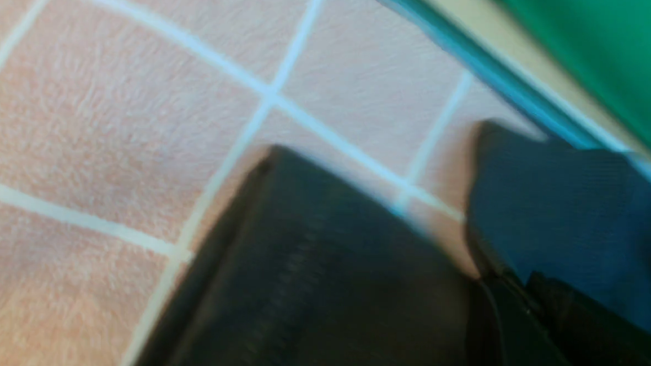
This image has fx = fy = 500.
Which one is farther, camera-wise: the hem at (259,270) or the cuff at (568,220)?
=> The cuff, by depth.
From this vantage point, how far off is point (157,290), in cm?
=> That's 11 cm.
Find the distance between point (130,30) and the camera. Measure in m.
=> 0.11 m or so.
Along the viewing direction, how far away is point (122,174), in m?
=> Maybe 0.11 m.
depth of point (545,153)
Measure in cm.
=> Point (545,153) sits about 16 cm away.
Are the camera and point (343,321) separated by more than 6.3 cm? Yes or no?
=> Yes.
